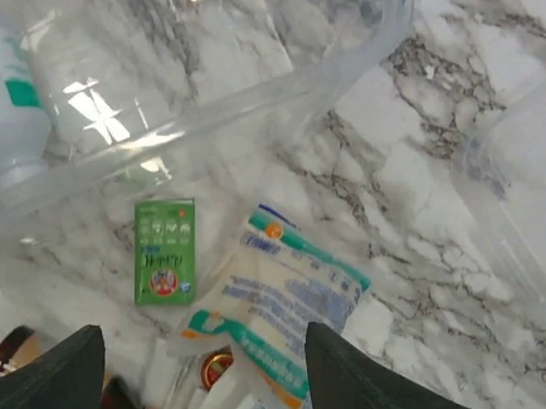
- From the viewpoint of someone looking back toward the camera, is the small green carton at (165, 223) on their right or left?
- Right
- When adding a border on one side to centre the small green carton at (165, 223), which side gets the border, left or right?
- Left
